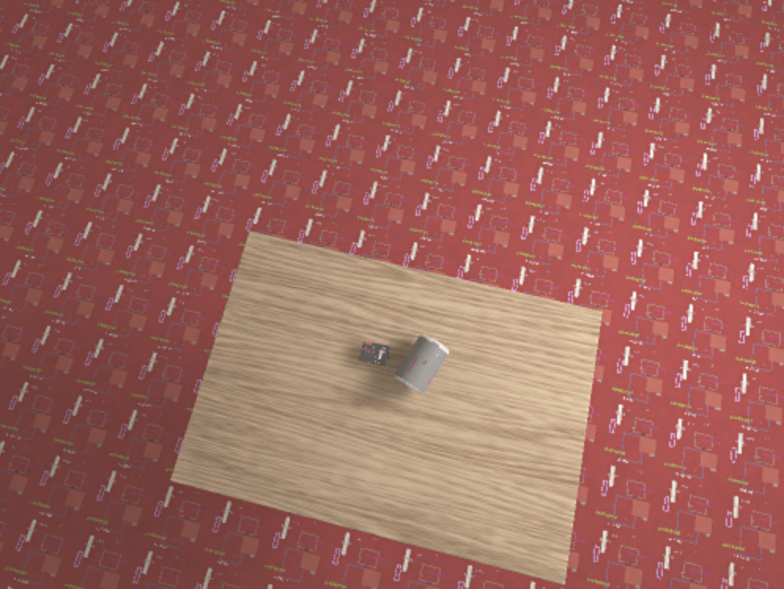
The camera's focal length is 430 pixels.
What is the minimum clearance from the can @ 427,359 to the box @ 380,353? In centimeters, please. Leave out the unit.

2.6

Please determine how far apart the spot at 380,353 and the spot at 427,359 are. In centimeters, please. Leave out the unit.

11.1

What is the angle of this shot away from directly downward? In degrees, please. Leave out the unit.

11

